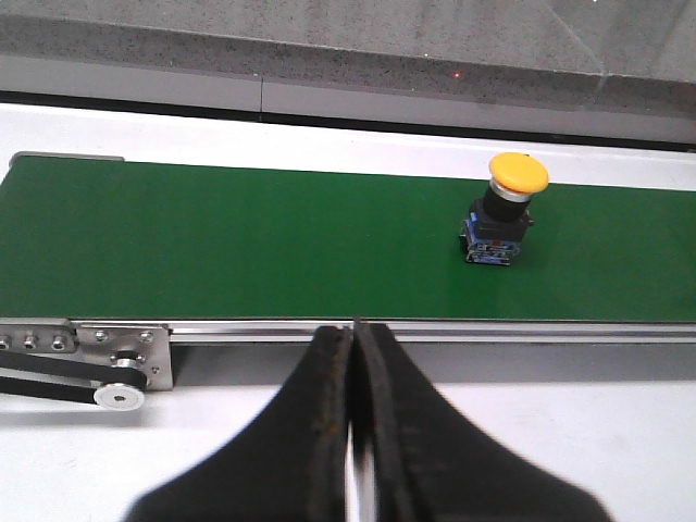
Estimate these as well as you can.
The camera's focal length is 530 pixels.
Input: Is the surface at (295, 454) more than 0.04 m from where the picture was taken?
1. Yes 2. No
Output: 1
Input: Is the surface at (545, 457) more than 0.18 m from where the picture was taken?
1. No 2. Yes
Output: 2
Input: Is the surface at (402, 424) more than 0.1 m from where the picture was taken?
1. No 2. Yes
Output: 1
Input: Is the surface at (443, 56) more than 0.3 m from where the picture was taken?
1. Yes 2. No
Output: 1
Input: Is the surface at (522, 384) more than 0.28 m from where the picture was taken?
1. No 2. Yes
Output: 2
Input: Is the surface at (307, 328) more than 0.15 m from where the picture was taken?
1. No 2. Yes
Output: 2
